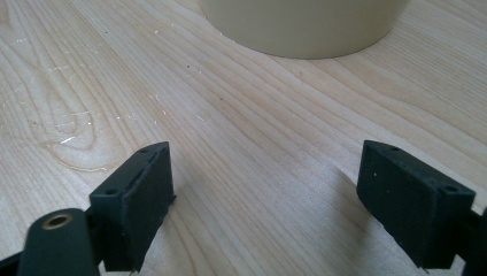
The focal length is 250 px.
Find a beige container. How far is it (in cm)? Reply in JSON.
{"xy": [298, 29], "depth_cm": 12.3}
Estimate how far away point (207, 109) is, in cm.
12.3
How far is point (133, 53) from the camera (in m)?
0.143
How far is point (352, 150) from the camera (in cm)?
11.2
